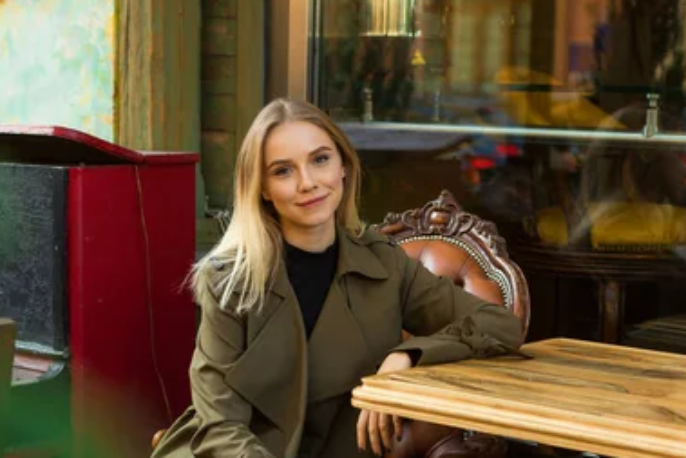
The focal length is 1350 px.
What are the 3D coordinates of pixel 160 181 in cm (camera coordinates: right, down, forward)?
(-51, -13, 378)

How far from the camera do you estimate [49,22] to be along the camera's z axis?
15.6 feet

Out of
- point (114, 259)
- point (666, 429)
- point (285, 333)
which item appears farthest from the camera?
point (114, 259)

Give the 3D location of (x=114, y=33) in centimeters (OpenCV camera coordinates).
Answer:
(-77, -66, 455)

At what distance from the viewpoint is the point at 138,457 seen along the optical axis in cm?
379

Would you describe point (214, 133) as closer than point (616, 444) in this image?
No

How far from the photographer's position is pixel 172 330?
385cm

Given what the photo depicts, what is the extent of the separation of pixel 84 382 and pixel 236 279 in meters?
0.71

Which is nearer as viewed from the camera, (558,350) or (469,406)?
(469,406)

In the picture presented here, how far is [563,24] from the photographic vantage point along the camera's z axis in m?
4.06

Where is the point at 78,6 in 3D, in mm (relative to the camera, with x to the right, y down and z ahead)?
(-906, -763, 4636)

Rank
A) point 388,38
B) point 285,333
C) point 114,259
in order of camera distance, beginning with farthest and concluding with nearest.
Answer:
point 388,38 → point 114,259 → point 285,333

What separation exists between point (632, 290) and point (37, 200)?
5.69 feet

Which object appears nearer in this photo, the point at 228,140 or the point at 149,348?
the point at 149,348

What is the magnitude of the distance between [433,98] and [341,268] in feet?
4.79

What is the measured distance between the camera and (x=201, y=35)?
4737 millimetres

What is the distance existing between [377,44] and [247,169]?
1615mm

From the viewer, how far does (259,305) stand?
289 centimetres

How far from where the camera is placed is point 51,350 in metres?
3.46

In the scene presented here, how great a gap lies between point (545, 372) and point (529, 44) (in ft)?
5.00

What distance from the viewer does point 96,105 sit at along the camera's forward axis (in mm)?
4628

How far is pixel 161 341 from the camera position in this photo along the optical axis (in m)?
3.81

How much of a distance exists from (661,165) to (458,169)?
665mm
